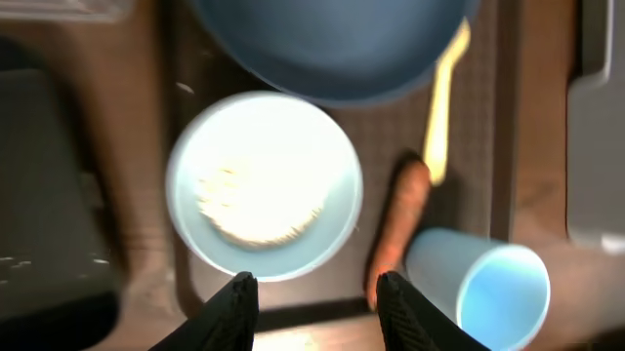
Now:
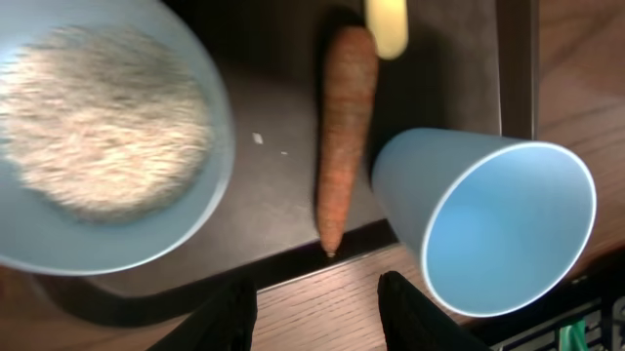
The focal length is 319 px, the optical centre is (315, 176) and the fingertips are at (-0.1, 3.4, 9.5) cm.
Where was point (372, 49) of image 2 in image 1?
[428, 177]
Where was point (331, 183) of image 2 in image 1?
[386, 253]
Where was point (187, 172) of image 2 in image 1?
[303, 227]
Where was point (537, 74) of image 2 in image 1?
[514, 208]
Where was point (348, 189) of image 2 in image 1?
[395, 260]
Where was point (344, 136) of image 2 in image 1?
[402, 224]
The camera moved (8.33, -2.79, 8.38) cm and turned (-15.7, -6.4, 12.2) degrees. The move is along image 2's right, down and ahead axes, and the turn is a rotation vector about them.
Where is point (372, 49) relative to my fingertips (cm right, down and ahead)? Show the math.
Same point in image 1: (428, 177)
Lens distortion: small
With the camera's turn undone = (428, 177) rotated by (15.7, 6.4, -12.2) degrees = (464, 55)
Parallax in x = 464 - 372 = 92 px
Pixels from centre = 464 - 315 = 149 px
Depth = (focal length · move right - pixels from centre · move ahead) / parallax = (319 · 8.33 - 149 · 8.38) / 92 = (2657.27 - 1248.62) / 92 = 1408.65 / 92 = 15.3 cm
Right of the camera = (x - centre x) · depth / focal length = (372 - 315) · 15.3 / 319 = 2.7 cm
Down from the camera = (y - centre y) · depth / focal length = (49 - 176) · 15.3 / 319 = -6.1 cm
Offset = (right, down, depth) - fingertips = (2.7, -6.1, 15.3) - (-0.1, 3.4, 9.5) = (2.8, -9.5, 5.8) cm
Between the fingers? no
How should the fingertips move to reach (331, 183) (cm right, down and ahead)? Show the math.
Same point in image 1: (386, 253)
Lens distortion: small
With the camera's turn undone = (386, 253) rotated by (15.7, 6.4, -12.2) degrees = (428, 145)
Parallax in x = 428 - 331 = 97 px
Pixels from centre = 428 - 315 = 113 px
Depth = (focal length · move right - pixels from centre · move ahead) / parallax = (319 · 8.33 - 113 · 8.38) / 97 = (2657.27 - 946.94) / 97 = 1710.33 / 97 = 17.6 cm
Right of the camera = (x - centre x) · depth / focal length = (331 - 315) · 17.6 / 319 = 0.9 cm
Down from the camera = (y - centre y) · depth / focal length = (183 - 176) · 17.6 / 319 = 0.4 cm
Offset = (right, down, depth) - fingertips = (0.9, 0.4, 17.6) - (-0.1, 3.4, 9.5) = (1.0, -3.0, 8.1) cm
Between the fingers? no
